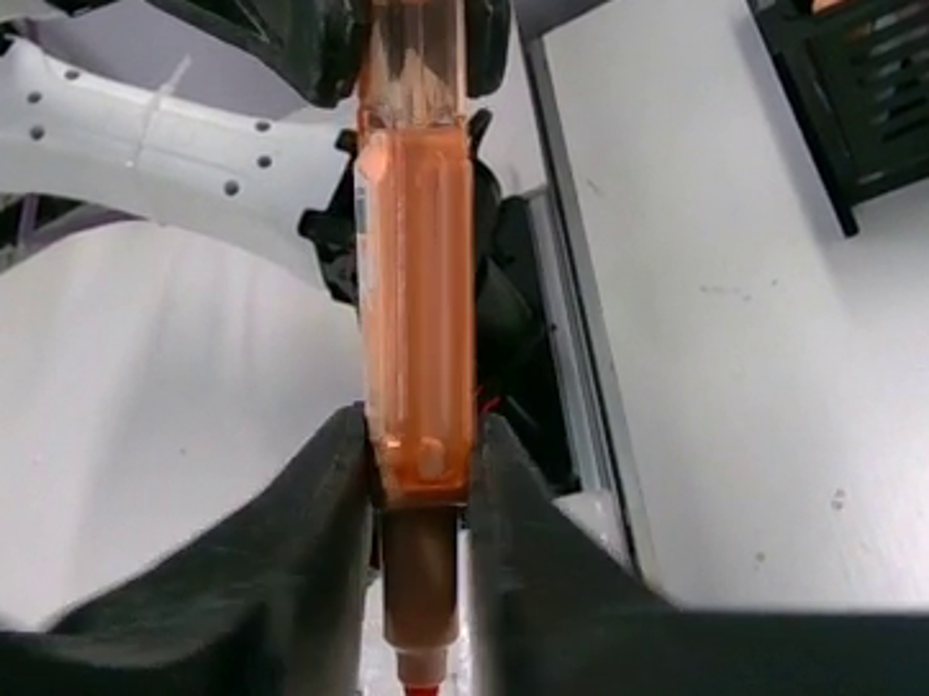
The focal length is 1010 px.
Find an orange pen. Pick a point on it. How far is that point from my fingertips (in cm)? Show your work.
Where the fingertips would meet: pixel (418, 435), depth ≈ 14.9 cm
Orange pen: pixel (417, 268), depth ≈ 12.4 cm
Forward = object depth − fingertip depth = 12.4 − 14.9 = -2.5 cm
Right of the fingertips ≈ 0.1 cm
Down from the fingertips ≈ -2.4 cm
Total distance = √(forward² + right² + down²) = √((-2.5)² + 0.1² + (-2.4)²) = 3.5 cm
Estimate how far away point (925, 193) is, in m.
0.48
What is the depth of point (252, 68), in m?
0.76
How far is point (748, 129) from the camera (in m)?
0.56
